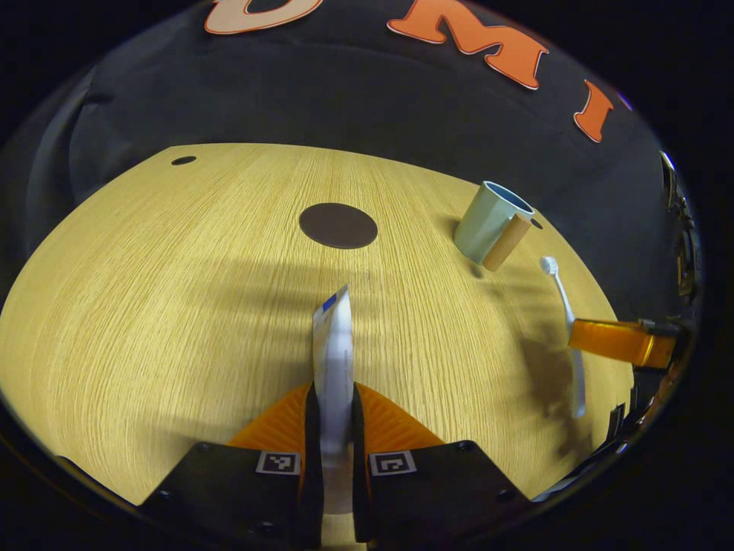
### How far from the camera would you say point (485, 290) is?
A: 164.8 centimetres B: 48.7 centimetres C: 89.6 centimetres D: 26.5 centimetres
D

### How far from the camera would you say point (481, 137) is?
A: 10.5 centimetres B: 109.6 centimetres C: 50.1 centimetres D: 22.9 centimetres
C

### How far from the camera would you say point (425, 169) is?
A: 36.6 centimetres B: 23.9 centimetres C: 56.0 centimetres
C

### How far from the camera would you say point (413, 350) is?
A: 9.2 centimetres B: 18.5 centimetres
B

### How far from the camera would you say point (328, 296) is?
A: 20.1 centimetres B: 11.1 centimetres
A

